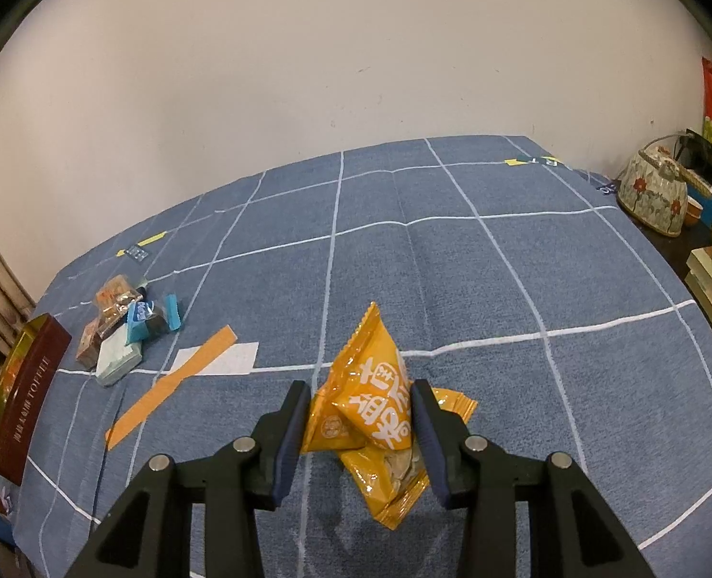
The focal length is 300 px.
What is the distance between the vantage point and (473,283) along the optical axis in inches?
6.80

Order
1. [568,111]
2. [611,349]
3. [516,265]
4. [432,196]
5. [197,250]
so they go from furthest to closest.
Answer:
[568,111]
[197,250]
[432,196]
[516,265]
[611,349]

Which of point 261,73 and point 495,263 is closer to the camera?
point 495,263

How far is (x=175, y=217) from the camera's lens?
1.365 feet

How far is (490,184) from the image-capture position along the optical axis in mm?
265

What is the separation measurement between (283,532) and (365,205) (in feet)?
0.86

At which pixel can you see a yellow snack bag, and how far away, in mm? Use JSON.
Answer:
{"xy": [369, 401], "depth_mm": 99}

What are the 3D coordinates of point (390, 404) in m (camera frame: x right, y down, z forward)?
(0.012, 0.041, 0.100)

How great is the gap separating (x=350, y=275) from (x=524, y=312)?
115 mm

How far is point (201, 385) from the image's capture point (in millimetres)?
159

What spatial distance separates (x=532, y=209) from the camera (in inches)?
8.69

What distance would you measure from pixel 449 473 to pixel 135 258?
0.47m

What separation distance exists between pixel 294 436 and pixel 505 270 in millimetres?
159

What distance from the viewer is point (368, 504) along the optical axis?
0.09m

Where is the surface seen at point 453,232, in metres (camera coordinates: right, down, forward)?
(0.075, -0.044, 0.216)

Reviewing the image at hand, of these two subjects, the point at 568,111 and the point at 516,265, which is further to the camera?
the point at 568,111

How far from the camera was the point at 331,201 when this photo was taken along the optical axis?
29.7 centimetres

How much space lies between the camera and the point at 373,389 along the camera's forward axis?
0.10 metres
